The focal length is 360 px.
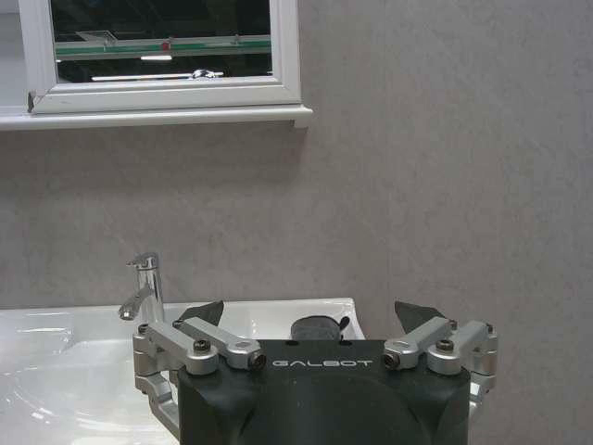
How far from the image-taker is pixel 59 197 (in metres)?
0.757

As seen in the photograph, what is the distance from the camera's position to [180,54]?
0.662 meters

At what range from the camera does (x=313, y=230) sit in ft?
2.539

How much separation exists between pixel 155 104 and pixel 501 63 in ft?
2.287

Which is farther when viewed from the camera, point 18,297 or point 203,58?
point 18,297

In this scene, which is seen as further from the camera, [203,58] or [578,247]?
[578,247]

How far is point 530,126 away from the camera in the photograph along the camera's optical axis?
2.493 feet

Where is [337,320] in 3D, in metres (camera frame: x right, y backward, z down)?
(0.092, -0.735, 0.194)

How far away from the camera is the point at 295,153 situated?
75.7 cm

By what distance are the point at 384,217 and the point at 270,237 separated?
0.247 metres

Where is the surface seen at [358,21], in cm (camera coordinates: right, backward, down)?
(13.4, -73.4, -41.5)

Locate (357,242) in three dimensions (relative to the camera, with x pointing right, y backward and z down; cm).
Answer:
(13.9, -77.9, 3.7)

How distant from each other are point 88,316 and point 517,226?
0.937 meters

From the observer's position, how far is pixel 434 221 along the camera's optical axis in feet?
2.551

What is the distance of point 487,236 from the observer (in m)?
0.782

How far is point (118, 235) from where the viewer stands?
30.20 inches

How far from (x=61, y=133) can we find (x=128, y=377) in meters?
0.512

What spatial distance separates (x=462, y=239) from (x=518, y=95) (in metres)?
0.324

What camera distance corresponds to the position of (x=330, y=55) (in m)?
0.739

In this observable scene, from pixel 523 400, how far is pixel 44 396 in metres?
0.995

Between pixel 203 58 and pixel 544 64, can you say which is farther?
pixel 544 64
